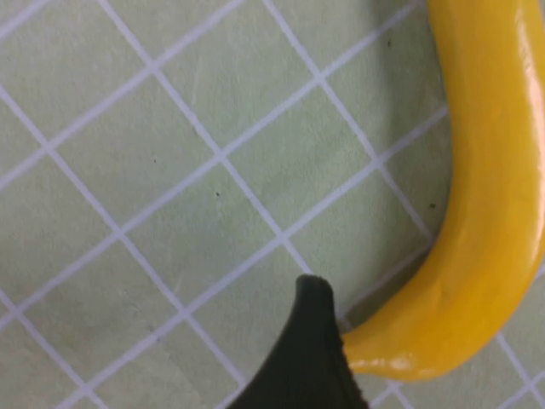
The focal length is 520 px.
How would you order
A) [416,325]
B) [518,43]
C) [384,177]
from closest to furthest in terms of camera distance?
[518,43] < [416,325] < [384,177]

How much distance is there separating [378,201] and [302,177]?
0.033m

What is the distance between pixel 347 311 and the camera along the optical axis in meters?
0.217

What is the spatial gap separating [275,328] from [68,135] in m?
0.112

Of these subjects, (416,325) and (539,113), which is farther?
(416,325)

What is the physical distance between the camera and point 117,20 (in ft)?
0.643

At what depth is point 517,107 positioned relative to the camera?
0.566ft

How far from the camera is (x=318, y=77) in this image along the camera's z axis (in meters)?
0.206

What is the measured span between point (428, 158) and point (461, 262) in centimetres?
4.8

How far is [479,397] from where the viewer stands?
0.741 feet

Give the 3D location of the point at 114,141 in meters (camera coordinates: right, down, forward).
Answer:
(-0.060, -0.029, 0.201)

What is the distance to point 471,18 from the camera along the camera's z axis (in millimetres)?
174

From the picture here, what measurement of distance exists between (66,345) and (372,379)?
12.6 cm

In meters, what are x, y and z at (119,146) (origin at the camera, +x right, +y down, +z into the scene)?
(-0.058, -0.027, 0.201)

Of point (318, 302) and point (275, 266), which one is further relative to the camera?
point (275, 266)

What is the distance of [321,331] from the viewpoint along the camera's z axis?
0.285 ft

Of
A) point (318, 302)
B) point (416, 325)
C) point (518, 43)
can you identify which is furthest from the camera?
point (416, 325)

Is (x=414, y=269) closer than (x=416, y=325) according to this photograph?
No

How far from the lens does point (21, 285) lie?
20.4 cm

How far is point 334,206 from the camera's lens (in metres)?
0.212

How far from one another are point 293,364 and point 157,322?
14.5 cm

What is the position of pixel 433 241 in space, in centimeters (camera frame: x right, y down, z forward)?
(6.9, 1.1, 21.8)

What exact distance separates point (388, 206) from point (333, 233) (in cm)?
2.6
